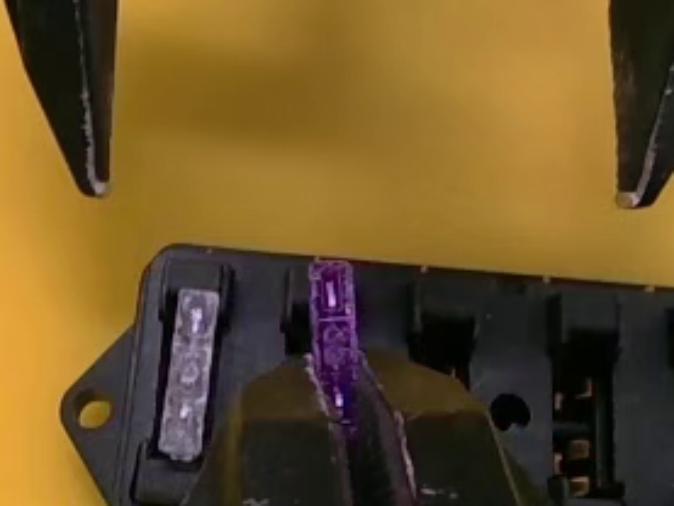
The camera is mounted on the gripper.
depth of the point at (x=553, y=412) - 4.5 in
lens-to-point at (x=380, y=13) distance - 6.5 in
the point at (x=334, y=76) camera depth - 6.2 in
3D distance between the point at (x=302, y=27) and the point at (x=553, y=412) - 3.1 in
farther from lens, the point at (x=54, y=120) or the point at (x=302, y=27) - the point at (x=302, y=27)
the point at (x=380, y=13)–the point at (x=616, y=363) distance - 3.0 in
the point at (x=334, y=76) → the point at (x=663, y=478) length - 3.2 in
